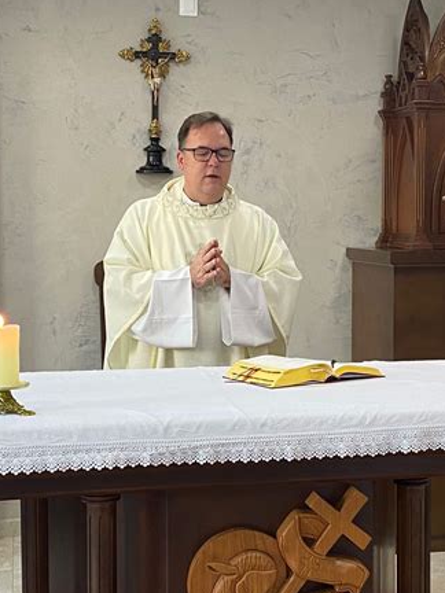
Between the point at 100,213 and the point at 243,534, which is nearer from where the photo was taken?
the point at 243,534

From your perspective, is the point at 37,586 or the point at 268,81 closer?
the point at 37,586

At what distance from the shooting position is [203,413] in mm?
2515

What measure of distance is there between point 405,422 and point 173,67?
9.85ft

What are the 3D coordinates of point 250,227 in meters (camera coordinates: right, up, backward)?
(0.10, 0.26, -4.13)

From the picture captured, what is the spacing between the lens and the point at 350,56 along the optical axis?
5.30 metres

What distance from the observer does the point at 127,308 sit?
394 cm

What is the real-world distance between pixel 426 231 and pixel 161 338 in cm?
159

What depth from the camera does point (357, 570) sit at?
8.58 ft

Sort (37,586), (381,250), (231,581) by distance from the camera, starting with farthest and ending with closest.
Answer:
1. (381,250)
2. (37,586)
3. (231,581)

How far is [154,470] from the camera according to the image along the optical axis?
2462mm

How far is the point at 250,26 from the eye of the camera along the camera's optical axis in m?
5.21

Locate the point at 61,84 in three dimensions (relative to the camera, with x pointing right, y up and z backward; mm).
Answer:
(-730, 960, -5086)

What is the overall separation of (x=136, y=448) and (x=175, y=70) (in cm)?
306

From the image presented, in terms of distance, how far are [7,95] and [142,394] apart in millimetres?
2645

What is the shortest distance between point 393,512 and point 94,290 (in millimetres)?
2480

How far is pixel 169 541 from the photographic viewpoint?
257cm

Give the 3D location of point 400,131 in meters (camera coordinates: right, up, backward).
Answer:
(0.83, 0.77, -5.18)

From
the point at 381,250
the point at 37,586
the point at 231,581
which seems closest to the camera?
the point at 231,581

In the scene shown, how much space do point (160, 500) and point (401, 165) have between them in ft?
9.74

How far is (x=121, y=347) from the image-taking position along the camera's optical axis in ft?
13.4

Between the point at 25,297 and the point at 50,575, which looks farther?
the point at 25,297

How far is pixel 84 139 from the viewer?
512 centimetres
